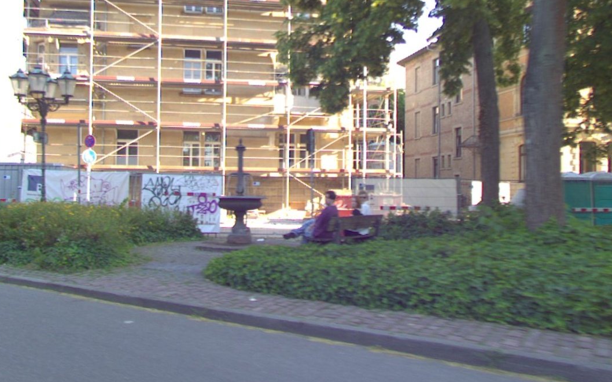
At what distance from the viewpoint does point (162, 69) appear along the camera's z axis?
27.8 meters

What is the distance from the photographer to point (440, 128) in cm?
4689

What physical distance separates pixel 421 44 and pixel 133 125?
16371 mm

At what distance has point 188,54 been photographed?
29.7 m

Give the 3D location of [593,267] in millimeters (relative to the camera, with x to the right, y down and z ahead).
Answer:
(3193, 819, 6776)

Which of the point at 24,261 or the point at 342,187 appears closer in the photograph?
the point at 24,261

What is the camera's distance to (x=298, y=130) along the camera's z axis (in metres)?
27.8

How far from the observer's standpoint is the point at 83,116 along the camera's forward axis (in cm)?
2658

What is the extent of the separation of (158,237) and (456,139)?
34631 mm

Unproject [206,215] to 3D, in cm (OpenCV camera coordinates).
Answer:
(-314, 74, 1800)

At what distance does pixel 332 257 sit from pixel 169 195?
34.7 ft

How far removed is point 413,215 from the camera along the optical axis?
1521 centimetres

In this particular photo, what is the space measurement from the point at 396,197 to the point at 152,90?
14608 millimetres

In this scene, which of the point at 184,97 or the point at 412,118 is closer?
the point at 184,97

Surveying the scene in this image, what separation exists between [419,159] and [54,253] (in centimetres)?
4393

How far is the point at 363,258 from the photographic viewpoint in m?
8.02

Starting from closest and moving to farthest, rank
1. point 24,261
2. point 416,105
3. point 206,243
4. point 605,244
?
point 605,244 → point 24,261 → point 206,243 → point 416,105

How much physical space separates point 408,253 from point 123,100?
2240cm

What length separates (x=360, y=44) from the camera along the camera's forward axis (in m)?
12.4

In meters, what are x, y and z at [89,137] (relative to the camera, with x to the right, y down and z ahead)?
(-9.81, -2.33, 25.35)

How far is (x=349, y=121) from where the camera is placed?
29.9 meters

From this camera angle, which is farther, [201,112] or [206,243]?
[201,112]

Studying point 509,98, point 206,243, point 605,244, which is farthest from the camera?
point 509,98
